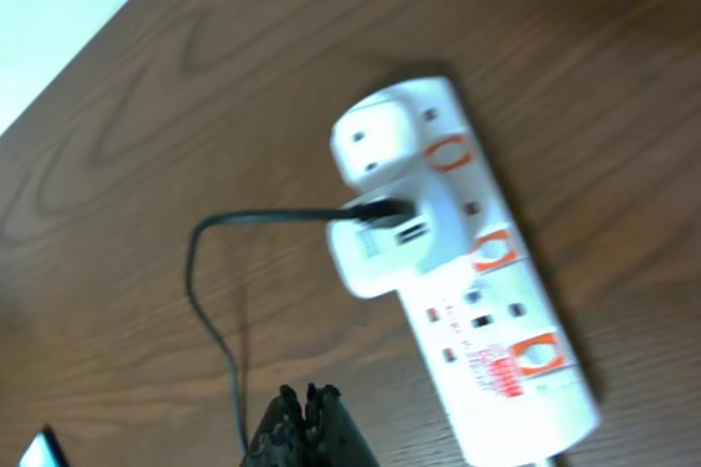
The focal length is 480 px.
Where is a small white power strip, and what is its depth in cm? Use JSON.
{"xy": [446, 256], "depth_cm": 22.0}
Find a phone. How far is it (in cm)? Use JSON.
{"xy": [41, 466], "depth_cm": 49.9}
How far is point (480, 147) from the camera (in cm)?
26.0
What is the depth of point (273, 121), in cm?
33.3
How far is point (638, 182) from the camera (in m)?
0.222
